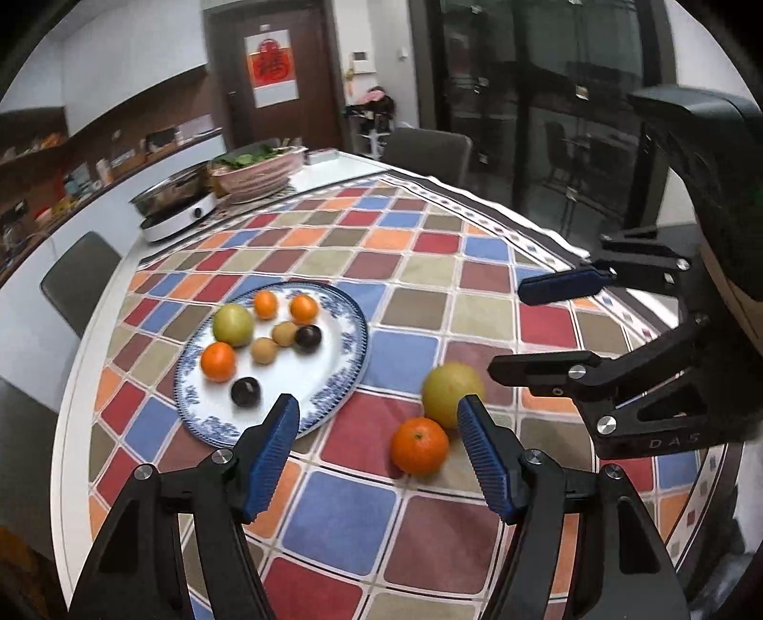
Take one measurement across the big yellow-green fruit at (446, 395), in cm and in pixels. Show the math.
Real size ≈ 4.8 cm
Edge pixels: (427, 417), (472, 368)
Apparent size = sqrt((472 - 427)^2 + (417 - 368)^2) = 67 px
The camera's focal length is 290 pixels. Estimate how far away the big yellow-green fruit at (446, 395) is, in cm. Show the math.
Distance from the camera = focal length * real size / apparent size = 290 * 4.8 / 67 = 20.8 cm
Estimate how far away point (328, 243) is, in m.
0.451
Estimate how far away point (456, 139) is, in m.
0.648
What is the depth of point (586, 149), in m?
0.876
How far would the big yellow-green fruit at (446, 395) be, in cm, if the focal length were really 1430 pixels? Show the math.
Distance from the camera = focal length * real size / apparent size = 1430 * 4.8 / 67 = 102.4 cm
